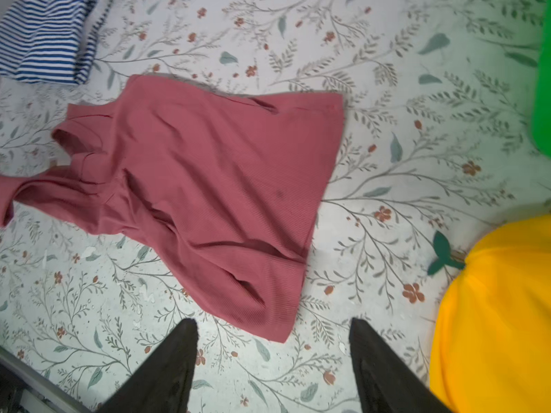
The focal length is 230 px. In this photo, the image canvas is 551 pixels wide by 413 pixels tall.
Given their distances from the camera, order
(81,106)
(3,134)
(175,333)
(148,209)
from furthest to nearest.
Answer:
1. (3,134)
2. (81,106)
3. (148,209)
4. (175,333)

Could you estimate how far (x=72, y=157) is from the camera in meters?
0.37

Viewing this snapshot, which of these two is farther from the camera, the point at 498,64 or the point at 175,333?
the point at 498,64

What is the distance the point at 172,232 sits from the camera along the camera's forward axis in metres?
0.31

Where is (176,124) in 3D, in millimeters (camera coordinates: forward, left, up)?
(337, 146, 114)

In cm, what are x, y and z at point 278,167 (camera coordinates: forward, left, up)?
(28.8, -0.4, 4.6)

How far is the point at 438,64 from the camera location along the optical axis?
249 millimetres

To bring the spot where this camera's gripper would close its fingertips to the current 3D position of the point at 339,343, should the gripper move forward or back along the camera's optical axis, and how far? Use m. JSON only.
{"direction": "forward", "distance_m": 0.146}

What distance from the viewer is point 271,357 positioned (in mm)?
260

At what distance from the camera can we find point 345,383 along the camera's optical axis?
23.5cm

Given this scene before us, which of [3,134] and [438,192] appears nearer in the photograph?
[438,192]

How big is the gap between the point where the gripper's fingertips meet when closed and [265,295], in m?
0.17

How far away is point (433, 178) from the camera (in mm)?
236

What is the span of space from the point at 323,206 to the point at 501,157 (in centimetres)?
17.2

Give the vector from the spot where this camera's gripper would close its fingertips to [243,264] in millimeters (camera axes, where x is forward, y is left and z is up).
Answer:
(176, 37, -14)

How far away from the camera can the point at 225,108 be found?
0.32 m

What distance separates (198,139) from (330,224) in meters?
0.21

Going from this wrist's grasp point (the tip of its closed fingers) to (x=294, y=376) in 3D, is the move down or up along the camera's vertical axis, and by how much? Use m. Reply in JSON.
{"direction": "down", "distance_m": 0.120}

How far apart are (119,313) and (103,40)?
45.3 cm

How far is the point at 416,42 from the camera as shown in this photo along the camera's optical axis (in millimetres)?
259

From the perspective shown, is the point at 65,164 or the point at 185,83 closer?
the point at 185,83

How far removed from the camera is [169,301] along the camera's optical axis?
0.31 m

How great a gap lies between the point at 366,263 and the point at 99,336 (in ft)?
1.25

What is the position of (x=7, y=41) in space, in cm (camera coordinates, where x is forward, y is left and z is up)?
(43.2, 51.5, 29.6)

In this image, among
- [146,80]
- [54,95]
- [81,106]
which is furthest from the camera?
[54,95]

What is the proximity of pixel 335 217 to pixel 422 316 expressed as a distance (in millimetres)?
119

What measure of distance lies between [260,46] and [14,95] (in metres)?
0.56
